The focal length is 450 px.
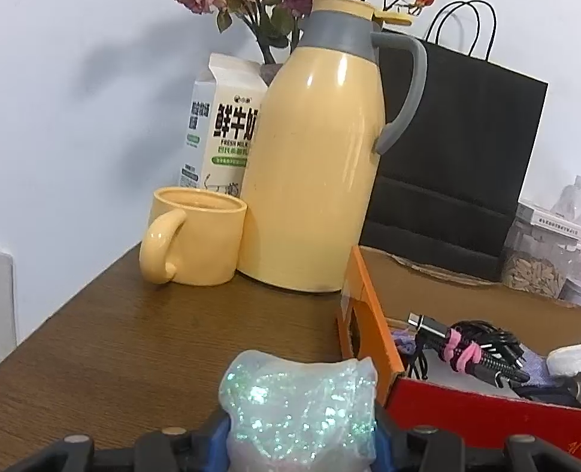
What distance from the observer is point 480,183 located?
56.6 cm

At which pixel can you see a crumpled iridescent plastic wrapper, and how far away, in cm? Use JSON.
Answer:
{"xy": [299, 429], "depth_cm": 12.2}

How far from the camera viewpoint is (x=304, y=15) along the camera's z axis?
47.2cm

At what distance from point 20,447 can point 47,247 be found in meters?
0.651

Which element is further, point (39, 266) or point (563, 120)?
point (39, 266)

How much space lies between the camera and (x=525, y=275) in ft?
1.890

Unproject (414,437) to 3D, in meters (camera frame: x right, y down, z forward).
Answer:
(0.031, 0.049, 0.100)

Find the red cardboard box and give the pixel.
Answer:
(532, 429)

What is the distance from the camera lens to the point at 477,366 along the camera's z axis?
0.252 metres

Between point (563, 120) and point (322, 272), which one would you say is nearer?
point (322, 272)

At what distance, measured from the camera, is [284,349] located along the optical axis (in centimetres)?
34.0

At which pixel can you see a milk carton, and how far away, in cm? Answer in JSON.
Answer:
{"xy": [224, 123], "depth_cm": 50.5}

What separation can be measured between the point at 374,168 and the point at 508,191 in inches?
9.29

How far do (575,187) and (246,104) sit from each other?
0.552m

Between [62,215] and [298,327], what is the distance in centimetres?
55.3

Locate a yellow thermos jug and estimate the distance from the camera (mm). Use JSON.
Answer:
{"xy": [317, 165], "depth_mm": 431}

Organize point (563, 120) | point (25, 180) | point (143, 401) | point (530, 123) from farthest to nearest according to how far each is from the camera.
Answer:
point (25, 180) > point (563, 120) > point (530, 123) > point (143, 401)

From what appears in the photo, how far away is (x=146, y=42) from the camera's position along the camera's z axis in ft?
2.146

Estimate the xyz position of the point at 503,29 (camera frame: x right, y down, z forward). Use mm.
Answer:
(336, -348, 613)

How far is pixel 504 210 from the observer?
1.862 feet

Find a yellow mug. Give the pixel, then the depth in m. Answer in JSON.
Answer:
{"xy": [194, 243], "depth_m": 0.408}

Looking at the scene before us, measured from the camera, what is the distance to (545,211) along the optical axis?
0.541m

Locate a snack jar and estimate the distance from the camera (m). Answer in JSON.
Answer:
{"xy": [538, 255], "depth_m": 0.571}
